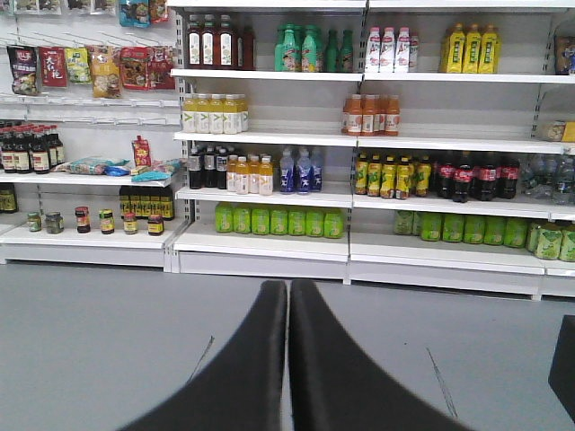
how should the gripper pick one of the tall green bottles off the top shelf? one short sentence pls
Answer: Grip it gently around the body and lift it straight up before pulling it out, so it doesn't knock its neighbours.
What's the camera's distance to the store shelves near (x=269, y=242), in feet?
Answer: 7.4 feet
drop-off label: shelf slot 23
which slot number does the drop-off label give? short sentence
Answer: The label gives shelf slot 23.
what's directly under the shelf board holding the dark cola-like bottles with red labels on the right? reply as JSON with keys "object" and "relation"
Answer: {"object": "row of green jars or cans", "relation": "under"}
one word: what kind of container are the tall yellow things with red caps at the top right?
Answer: Bottles
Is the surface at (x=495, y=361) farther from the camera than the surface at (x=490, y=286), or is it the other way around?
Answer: the surface at (x=490, y=286)
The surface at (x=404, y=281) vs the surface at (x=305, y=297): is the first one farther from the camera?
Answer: yes
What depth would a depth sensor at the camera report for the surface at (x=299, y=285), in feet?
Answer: 0.4 feet
